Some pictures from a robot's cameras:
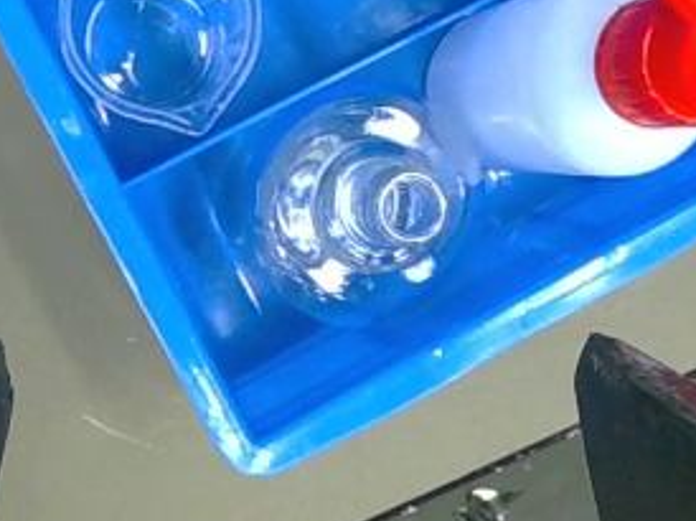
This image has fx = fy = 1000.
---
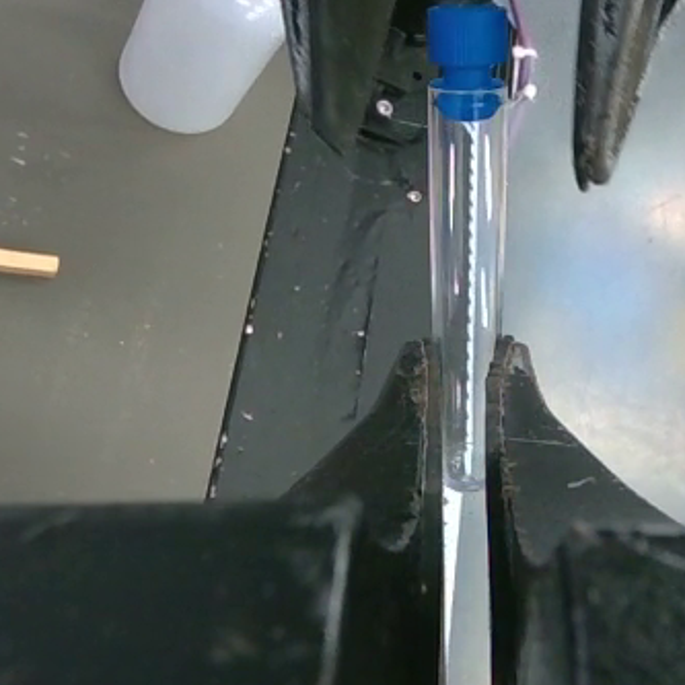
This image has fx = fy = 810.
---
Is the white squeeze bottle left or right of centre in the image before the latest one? right
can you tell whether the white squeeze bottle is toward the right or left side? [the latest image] left
